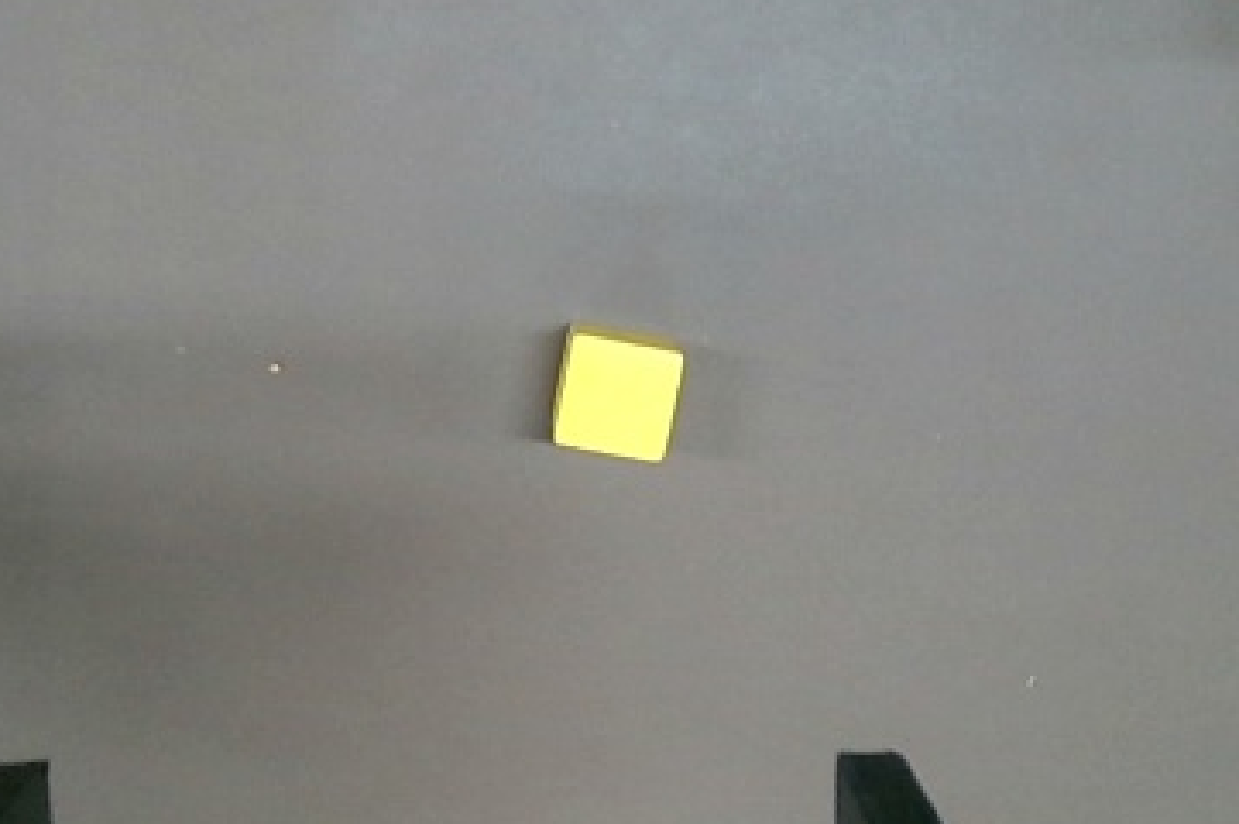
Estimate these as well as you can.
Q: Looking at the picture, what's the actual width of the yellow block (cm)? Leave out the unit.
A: 4.9
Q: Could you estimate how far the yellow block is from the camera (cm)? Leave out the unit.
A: 57.5
